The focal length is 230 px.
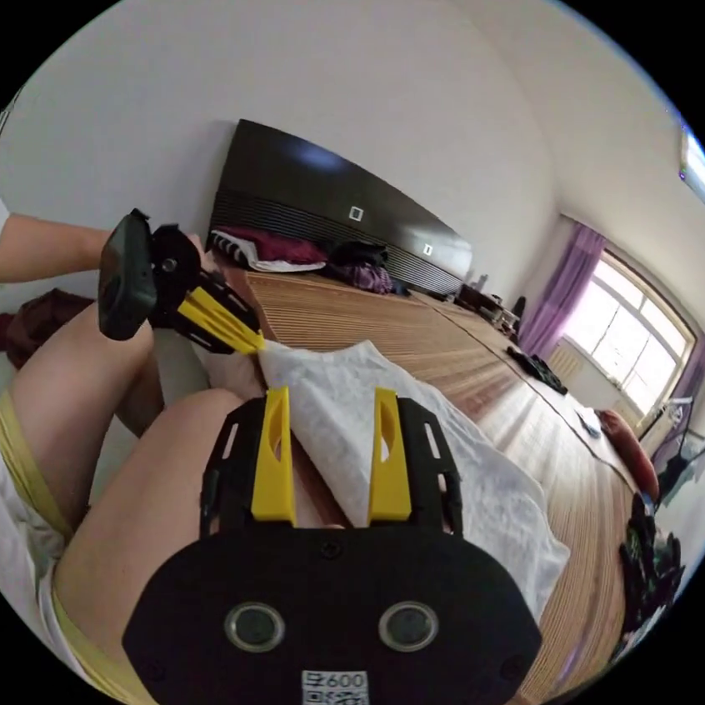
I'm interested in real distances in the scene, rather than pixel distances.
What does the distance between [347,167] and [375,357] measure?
1.321 m

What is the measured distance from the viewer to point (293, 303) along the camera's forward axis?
0.671 meters

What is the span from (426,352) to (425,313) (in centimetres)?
51.8

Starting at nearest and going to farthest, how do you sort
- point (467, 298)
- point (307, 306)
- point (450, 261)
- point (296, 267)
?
point (307, 306)
point (296, 267)
point (450, 261)
point (467, 298)

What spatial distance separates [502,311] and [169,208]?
10.431 feet

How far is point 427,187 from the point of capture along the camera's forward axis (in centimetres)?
160.7

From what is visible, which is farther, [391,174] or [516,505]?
[391,174]

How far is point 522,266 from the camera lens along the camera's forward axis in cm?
350.6

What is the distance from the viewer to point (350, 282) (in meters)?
1.117

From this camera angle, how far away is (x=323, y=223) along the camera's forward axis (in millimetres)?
1322

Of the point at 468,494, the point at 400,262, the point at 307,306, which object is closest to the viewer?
the point at 468,494

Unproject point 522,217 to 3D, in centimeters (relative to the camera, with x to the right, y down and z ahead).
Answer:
(262.1, -204.1, 270.8)

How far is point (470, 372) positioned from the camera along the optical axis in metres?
0.791

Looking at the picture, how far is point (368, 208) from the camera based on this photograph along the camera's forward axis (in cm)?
142.7

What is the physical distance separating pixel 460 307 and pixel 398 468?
2.402 m

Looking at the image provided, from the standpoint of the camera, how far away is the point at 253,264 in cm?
77.1

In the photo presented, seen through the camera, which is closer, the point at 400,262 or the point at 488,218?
the point at 400,262

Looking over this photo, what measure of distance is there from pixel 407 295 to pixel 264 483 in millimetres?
1479

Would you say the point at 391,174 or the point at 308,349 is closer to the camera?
the point at 308,349

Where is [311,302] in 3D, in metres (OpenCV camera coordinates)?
(-0.130, -0.158, 0.728)

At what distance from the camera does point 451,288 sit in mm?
2445

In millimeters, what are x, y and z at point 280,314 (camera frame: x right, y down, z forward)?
(-186, -100, 586)

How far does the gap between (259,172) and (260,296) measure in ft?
2.967
